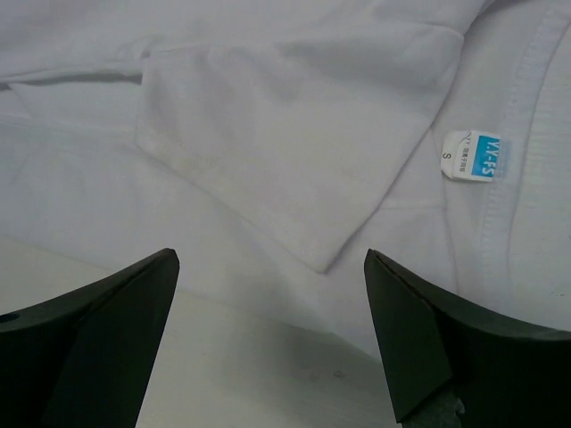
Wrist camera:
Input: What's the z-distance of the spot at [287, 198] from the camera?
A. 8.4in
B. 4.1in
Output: A. 8.4in
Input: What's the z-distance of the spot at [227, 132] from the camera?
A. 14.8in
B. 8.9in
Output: B. 8.9in
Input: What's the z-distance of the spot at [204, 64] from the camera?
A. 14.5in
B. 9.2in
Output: B. 9.2in
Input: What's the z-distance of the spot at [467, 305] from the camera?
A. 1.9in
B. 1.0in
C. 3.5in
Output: C. 3.5in
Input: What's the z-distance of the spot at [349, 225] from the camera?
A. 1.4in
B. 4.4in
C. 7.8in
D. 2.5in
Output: C. 7.8in
